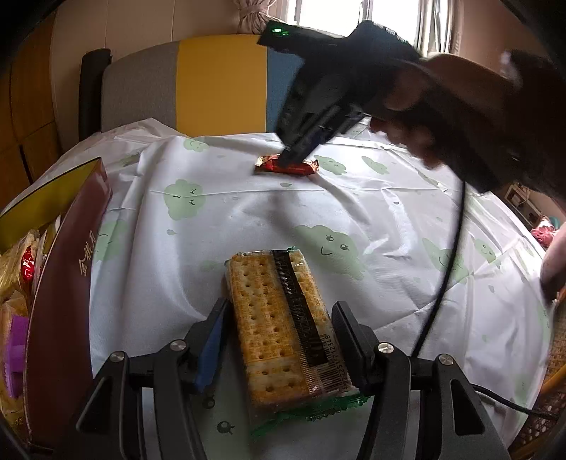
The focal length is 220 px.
Q: Could you work out the distance between point (250, 408) and point (265, 117), in mm?
A: 946 mm
Q: Could you work out the distance between point (234, 174) and point (445, 155), in mm?
A: 218 mm
Q: Could you work out the distance between point (256, 254) and point (281, 175), in mm?
A: 151 mm
Q: Which one's further back, point (265, 117) or point (321, 209)?
A: point (265, 117)
